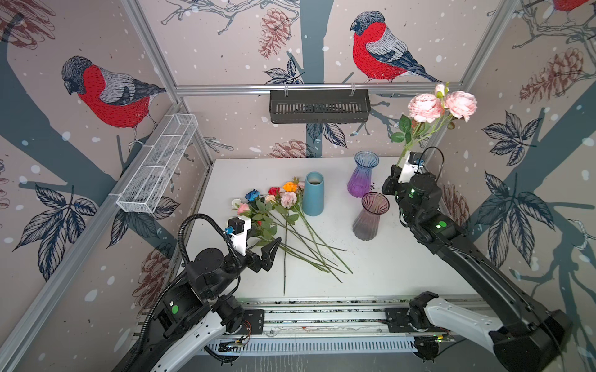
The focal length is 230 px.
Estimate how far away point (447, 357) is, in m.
0.690
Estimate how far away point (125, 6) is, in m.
0.725
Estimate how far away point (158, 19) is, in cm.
79.4
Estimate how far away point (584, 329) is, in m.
0.546
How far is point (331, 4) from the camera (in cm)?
77.8
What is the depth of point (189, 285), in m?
0.503
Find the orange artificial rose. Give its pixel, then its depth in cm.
(291, 186), 107.1 cm
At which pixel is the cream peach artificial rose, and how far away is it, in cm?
(269, 197), 103.6 cm
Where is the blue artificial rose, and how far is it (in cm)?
(252, 195), 102.5 cm
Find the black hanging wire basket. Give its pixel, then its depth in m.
(345, 106), 1.104 m
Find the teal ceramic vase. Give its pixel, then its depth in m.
(314, 189), 0.885 m
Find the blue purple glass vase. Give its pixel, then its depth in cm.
(365, 160), 99.0 cm
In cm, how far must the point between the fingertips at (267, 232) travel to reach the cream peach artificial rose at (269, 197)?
39.7
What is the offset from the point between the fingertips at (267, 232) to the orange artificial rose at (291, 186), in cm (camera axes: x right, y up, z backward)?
4.4, 11.7, -42.3
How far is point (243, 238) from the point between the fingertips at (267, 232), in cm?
11.2
